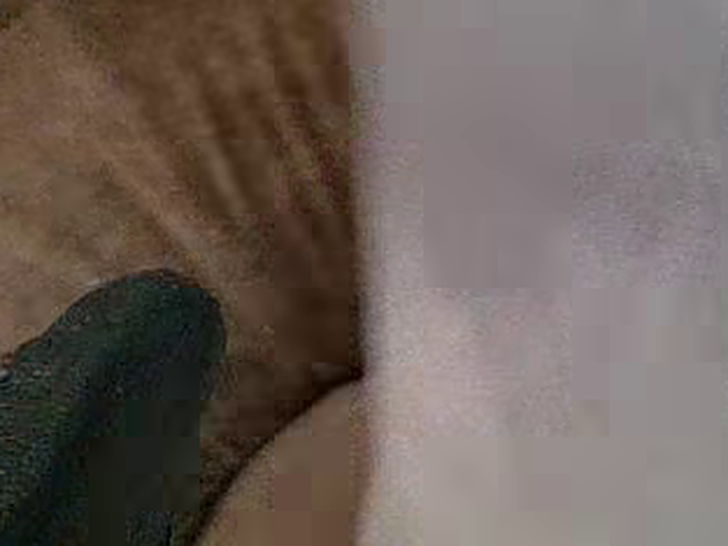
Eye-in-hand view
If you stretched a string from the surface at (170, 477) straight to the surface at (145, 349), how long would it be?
1.3 cm

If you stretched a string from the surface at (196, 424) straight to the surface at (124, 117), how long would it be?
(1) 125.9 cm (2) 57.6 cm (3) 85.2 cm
2

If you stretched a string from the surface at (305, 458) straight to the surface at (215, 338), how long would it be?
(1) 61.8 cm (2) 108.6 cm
1

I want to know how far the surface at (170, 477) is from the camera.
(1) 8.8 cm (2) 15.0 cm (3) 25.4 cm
1

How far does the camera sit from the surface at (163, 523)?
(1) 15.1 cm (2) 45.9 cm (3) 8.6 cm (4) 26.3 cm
3

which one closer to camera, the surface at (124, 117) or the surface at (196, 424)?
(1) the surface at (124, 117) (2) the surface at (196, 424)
2

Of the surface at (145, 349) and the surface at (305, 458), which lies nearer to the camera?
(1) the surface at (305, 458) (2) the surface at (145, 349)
2

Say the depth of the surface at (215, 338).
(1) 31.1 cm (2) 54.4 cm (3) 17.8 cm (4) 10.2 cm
4

